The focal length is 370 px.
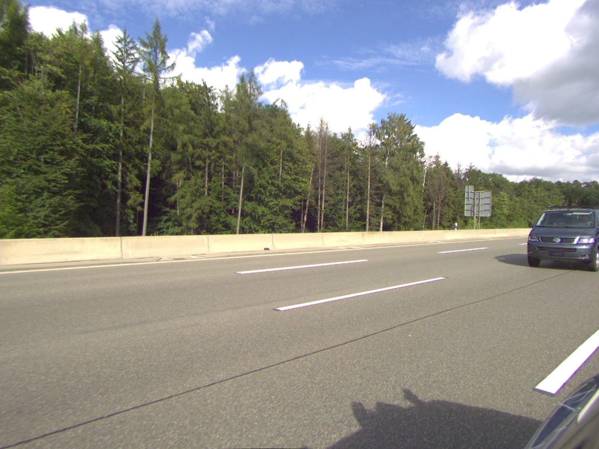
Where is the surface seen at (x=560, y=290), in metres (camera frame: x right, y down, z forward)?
(5.71, 1.38, 8.62)

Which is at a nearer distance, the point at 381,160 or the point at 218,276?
the point at 218,276

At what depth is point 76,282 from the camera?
26.3 feet

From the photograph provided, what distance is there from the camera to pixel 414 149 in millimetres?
65227

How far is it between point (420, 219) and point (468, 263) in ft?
212

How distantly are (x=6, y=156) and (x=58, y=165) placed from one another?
3900mm

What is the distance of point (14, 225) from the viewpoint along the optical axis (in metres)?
27.5

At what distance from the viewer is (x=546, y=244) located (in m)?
13.0

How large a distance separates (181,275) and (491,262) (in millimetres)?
11090

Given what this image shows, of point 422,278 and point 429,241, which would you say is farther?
point 429,241

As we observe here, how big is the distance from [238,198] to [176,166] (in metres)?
12.0

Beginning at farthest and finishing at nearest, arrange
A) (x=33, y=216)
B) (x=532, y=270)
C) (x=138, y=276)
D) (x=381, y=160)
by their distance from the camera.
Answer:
(x=381, y=160)
(x=33, y=216)
(x=532, y=270)
(x=138, y=276)

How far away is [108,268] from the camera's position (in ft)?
34.2

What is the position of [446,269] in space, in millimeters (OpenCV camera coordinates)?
(4469, 1335, 11714)

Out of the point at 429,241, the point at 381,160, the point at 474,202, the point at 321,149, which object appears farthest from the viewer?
the point at 381,160

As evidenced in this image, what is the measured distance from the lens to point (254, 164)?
5101 cm

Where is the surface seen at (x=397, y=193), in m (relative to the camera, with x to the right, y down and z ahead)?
(19.05, -5.88, 74.29)

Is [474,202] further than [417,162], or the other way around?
[417,162]

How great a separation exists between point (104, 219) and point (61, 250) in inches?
1401

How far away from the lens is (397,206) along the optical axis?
249 feet

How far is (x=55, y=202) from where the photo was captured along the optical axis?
1186 inches

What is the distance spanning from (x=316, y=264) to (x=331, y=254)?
400cm

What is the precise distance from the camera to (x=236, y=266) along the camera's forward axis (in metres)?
11.4
